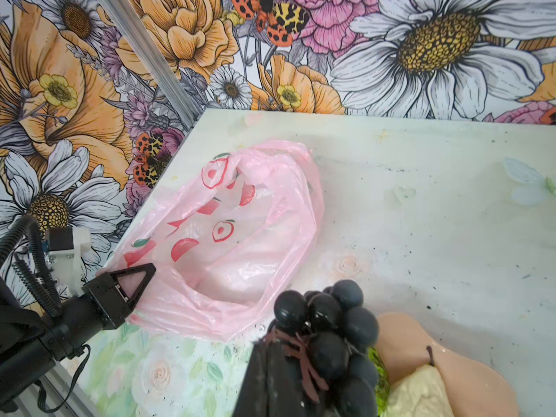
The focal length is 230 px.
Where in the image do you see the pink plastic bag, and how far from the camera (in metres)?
(239,245), 0.448 metres

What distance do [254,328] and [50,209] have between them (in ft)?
1.661

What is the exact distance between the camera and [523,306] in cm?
30.8

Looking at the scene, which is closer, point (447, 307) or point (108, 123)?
point (447, 307)

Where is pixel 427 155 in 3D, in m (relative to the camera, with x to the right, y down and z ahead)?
(0.271, -0.088, 0.448)

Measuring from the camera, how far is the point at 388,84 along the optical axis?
1.548ft

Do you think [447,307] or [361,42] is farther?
[361,42]

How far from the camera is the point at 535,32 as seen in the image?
0.347 m

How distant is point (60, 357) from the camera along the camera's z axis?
0.848 ft

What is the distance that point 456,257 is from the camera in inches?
13.94

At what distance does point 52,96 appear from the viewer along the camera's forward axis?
467 mm

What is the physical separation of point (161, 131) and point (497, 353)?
834 millimetres

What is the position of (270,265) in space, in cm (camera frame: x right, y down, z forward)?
(-1.4, 9.4, 40.0)

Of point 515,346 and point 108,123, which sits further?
point 108,123

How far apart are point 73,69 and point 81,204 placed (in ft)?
0.901

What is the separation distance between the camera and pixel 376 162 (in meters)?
0.470

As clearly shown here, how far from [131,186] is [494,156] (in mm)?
805

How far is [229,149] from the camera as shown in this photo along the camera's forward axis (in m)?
0.613
